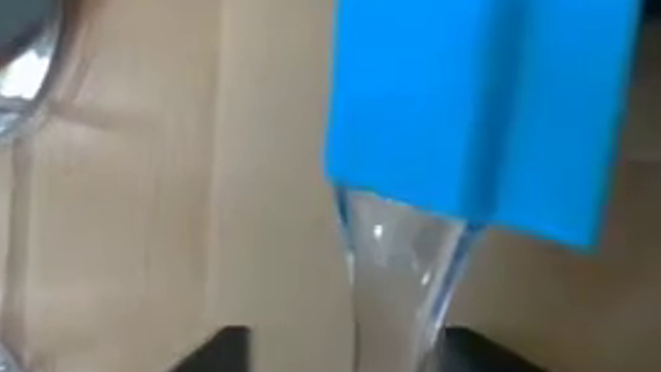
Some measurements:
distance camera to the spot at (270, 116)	0.125 m
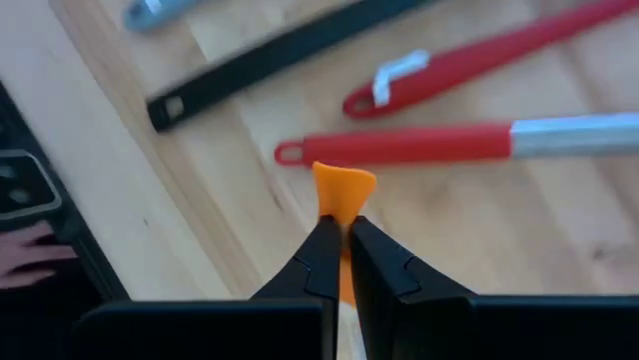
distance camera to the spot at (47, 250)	0.230 m
